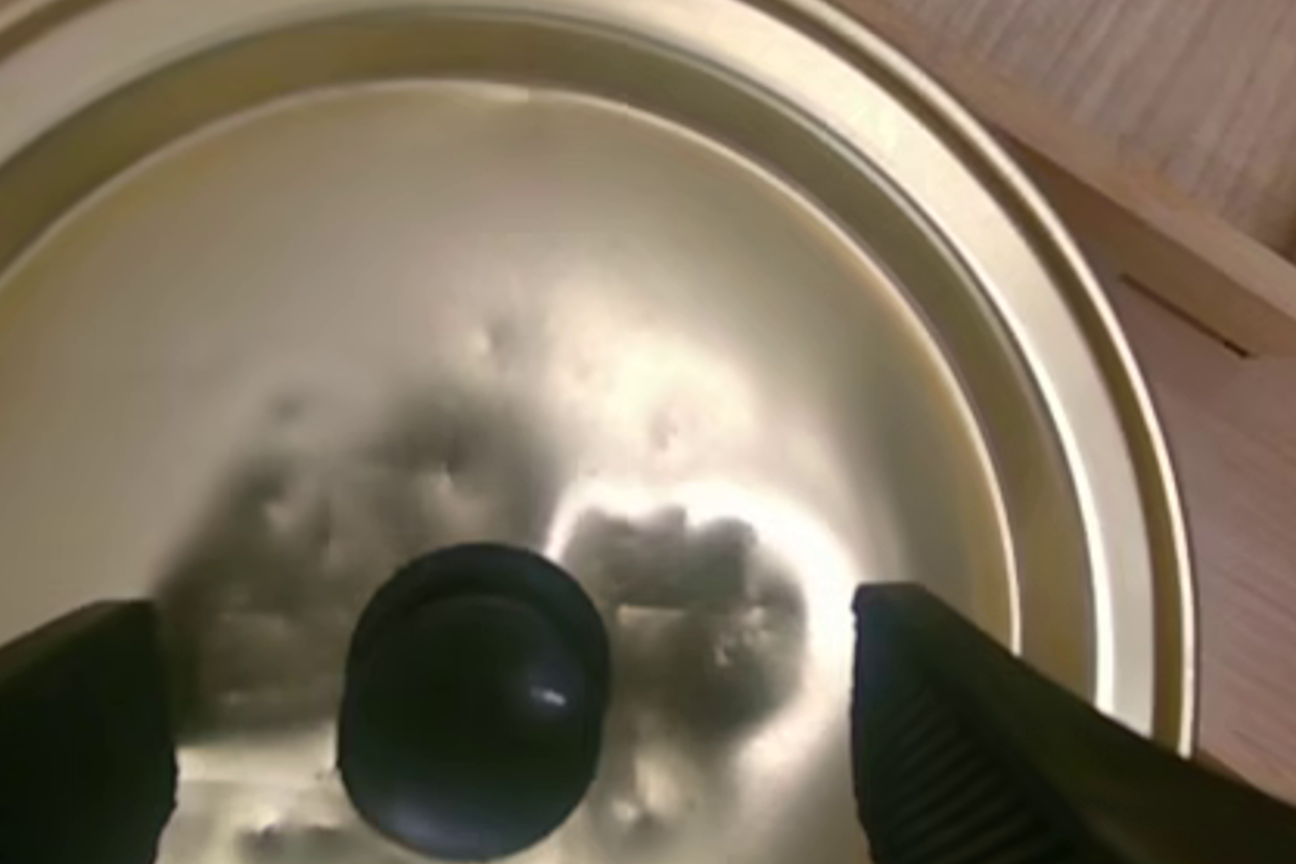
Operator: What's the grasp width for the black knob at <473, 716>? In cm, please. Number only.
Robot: 2.5
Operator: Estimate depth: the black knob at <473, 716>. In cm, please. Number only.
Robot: 11.7
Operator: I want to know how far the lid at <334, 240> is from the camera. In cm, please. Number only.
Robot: 13.3
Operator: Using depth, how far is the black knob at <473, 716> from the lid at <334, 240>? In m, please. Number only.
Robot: 0.053
